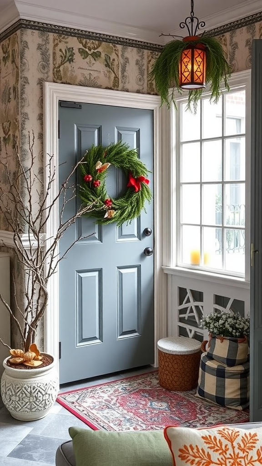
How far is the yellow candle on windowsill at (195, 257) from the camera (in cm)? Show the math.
Edges: (195, 249), (195, 265)
Real span: about 12.0 cm
Span in the image = 265 - 249 = 16 px
Focal length: about 500 px
Distance = focal length * real span / span in the image = 500 * 12.0 / 16 = 375.0 cm
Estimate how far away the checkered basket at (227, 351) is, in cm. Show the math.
Edges: (205, 351), (248, 351)
Real span: about 28.0 cm
Span in the image = 248 - 205 = 43 px
Distance = focal length * real span / span in the image = 500 * 28.0 / 43 = 325.6 cm
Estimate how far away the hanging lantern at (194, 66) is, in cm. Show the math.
Edges: (192, 36), (192, 89)
Real span: about 29.8 cm
Span in the image = 89 - 36 = 53 px
Distance = focal length * real span / span in the image = 500 * 29.8 / 53 = 281.1 cm
